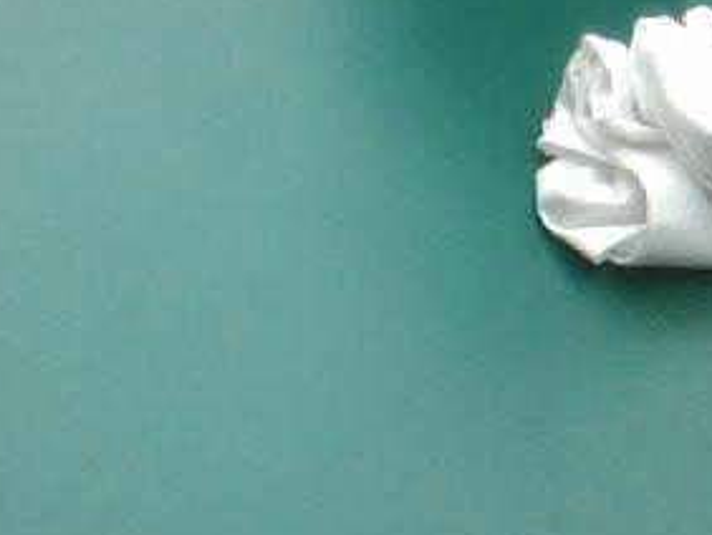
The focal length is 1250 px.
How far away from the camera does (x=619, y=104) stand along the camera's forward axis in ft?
2.15

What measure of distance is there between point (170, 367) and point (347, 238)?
0.395 feet

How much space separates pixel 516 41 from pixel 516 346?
0.719ft

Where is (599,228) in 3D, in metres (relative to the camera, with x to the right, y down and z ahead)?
(0.120, -0.019, 0.649)

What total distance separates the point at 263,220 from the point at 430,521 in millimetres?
188

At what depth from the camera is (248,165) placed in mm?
680

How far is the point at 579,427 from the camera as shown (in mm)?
591

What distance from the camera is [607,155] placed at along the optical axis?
2.151ft

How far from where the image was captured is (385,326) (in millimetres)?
618

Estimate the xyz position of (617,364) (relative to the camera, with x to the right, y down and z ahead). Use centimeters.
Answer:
(12.3, 4.7, 61.5)

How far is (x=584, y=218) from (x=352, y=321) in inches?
5.17

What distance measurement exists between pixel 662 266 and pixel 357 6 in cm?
24.3

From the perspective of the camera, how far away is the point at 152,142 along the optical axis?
0.68 m

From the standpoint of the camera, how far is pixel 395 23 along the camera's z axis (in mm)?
758

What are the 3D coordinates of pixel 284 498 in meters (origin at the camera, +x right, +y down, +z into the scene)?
(-0.032, 0.104, 0.555)

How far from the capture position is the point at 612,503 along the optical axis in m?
0.57

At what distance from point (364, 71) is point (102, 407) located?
0.875 feet

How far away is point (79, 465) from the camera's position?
555mm
